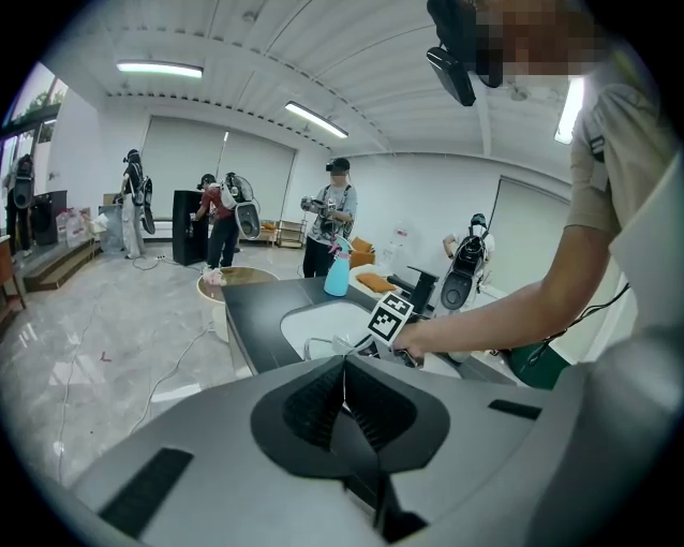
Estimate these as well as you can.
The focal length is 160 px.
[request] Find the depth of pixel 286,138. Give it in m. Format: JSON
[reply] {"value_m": 3.10}
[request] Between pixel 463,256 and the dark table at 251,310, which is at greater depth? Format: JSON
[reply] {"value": "pixel 463,256"}
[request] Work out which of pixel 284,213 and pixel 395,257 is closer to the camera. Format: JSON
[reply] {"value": "pixel 395,257"}
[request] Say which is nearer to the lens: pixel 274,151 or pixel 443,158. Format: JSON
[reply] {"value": "pixel 443,158"}
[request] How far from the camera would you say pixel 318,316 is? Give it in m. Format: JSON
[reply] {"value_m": 0.45}
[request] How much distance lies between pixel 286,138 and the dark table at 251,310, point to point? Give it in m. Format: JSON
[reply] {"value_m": 4.44}
